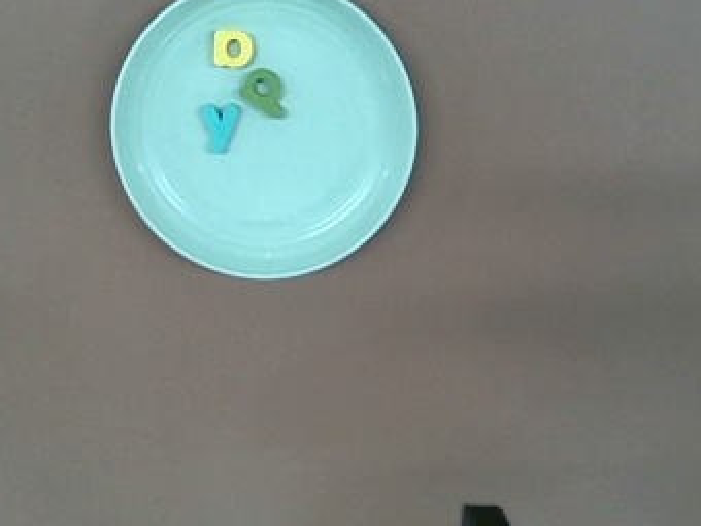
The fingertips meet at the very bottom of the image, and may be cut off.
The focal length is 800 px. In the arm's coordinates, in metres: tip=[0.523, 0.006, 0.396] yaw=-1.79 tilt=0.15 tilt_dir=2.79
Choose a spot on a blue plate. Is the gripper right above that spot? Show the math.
Blue plate: pixel (250, 192)
Spot straight below the gripper: (274, 165)
Offset right in the picture: about -0.017 m
Offset up in the picture: about -0.019 m
Picture right, in the arm's axes = (cos(yaw), sin(yaw)) = (cos(-1.79), sin(-1.79)) = (-0.217, -0.976)
Picture up, in the arm's axes = (-sin(yaw), cos(yaw)) = (0.976, -0.217)
Move = offset right * picture right + offset up * picture up = -0.017 * (-0.217, -0.976) + (-0.019) * (0.976, -0.217) = (-0.015, 0.021) m
Goal = tip + move = (0.523, 0.006) + (-0.015, 0.021) = (0.508, 0.027) m
Distance to move = sqrt((-0.015)^2 + 0.021^2) = 0.026 m
Lined up (within 0.02 m)? 0.026 >= 0.02, so no
